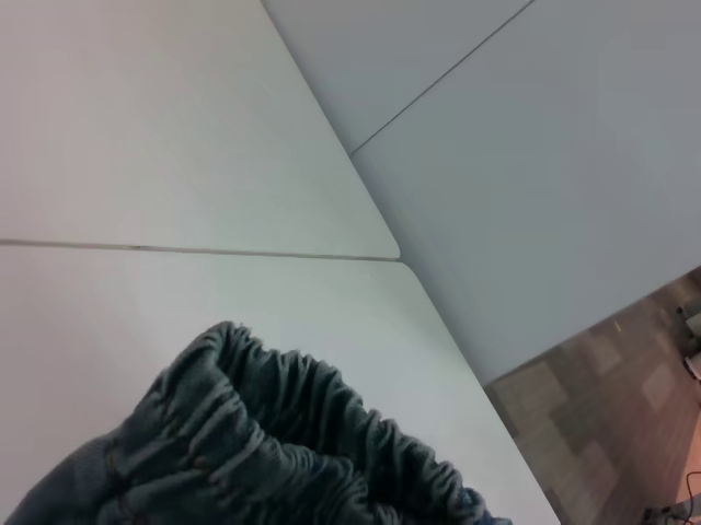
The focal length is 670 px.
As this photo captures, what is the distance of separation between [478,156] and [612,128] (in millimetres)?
165

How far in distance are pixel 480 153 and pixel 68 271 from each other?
1.882ft

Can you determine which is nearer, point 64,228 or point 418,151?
point 64,228

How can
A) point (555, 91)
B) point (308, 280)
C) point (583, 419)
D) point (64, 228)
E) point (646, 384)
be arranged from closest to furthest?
point (64, 228)
point (308, 280)
point (555, 91)
point (583, 419)
point (646, 384)

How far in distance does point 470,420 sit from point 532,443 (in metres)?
1.721

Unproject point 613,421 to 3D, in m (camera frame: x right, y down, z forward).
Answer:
(1.287, 0.743, 3.204)

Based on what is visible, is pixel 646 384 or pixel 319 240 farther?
pixel 646 384

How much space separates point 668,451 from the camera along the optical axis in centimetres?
362.1

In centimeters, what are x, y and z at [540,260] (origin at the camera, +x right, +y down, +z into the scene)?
(24.5, -0.6, 83.2)

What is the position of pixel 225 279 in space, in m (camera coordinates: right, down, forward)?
(-0.102, 0.012, 0.576)

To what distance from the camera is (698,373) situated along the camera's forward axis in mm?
5287

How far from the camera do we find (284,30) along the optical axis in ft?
3.419

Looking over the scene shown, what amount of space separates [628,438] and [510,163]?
2.799 metres

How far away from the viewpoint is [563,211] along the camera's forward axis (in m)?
0.815

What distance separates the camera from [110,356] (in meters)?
0.435

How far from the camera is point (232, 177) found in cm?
68.8

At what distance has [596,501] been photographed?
2481 mm

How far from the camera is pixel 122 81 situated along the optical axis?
63.9cm

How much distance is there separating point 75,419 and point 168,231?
204 millimetres

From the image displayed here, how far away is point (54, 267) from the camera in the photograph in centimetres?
44.5

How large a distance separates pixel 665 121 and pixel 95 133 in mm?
600

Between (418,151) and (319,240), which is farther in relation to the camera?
(418,151)

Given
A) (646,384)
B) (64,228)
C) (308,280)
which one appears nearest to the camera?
(64,228)
